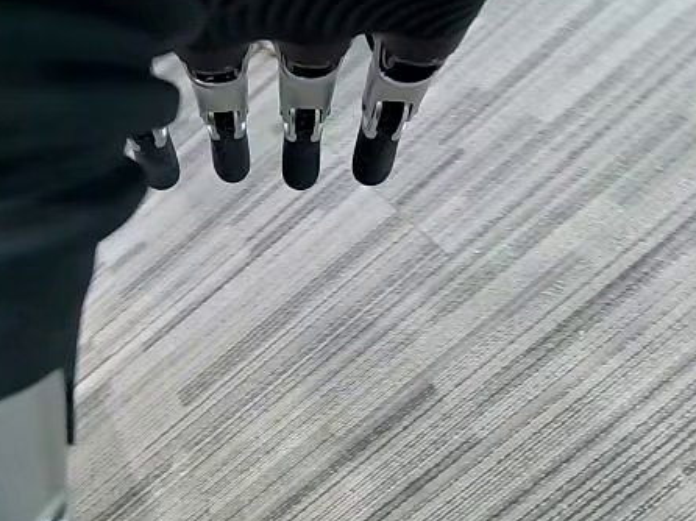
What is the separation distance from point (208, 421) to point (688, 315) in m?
0.558

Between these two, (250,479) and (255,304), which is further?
(255,304)

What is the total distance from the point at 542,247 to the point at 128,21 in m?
0.626

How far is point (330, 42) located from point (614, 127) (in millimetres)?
663

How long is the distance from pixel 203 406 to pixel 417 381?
29.3 centimetres

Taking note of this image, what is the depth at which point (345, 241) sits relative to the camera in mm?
711

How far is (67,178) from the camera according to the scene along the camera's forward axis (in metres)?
0.053

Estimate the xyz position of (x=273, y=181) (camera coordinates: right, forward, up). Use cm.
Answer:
(-12.2, 80.0, 12.9)

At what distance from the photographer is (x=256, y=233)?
2.513 ft

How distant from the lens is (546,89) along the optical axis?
71.9cm

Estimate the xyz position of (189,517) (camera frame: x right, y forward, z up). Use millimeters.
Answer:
(-200, 606, -326)

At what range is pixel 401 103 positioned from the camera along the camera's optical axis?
14.8cm

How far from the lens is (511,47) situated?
2.515 ft

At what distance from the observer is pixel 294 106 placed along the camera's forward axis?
0.563 feet

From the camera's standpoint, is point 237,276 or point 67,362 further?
point 237,276

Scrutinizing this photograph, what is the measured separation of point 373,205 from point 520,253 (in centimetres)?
20.2

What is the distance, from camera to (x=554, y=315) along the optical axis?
59.0cm

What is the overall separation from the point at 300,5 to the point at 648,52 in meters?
0.754

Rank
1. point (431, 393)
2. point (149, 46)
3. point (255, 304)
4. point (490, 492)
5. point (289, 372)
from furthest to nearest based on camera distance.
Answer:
point (255, 304) → point (289, 372) → point (431, 393) → point (490, 492) → point (149, 46)

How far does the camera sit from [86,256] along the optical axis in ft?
0.200

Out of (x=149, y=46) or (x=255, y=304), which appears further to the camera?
(x=255, y=304)

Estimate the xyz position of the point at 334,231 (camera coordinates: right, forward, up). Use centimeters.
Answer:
(-2.0, 72.2, 4.2)

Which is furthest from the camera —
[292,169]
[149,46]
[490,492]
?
[490,492]
